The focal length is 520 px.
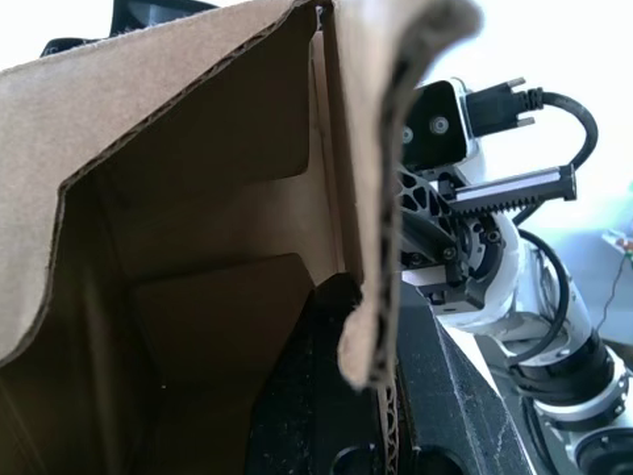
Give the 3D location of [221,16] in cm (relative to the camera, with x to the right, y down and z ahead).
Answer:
(-1.1, -2.6, 6.1)

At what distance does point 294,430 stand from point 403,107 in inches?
1.58

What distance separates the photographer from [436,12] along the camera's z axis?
0.189ft

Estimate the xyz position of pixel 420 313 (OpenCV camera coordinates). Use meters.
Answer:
(0.015, 0.011, 0.075)

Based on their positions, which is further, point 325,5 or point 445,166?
point 445,166

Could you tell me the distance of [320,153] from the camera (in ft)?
0.380

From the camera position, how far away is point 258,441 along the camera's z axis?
0.060m

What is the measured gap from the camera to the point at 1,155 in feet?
0.189

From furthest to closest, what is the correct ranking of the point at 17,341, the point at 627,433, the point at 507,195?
1. the point at 627,433
2. the point at 507,195
3. the point at 17,341

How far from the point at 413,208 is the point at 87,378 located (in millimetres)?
132

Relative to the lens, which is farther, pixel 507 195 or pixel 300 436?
pixel 507 195

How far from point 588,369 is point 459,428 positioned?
0.306m

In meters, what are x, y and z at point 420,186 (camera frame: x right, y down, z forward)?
(0.041, -0.020, 0.205)

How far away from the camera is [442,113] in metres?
0.219

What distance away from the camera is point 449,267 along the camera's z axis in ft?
0.687

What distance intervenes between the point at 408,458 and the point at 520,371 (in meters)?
0.298

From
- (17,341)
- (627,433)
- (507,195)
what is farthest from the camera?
(627,433)

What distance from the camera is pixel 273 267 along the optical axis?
0.141 meters

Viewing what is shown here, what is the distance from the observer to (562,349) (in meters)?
0.311

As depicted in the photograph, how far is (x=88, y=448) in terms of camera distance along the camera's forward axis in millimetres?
113

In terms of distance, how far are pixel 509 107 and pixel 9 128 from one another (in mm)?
199

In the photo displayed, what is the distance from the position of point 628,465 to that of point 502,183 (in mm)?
249
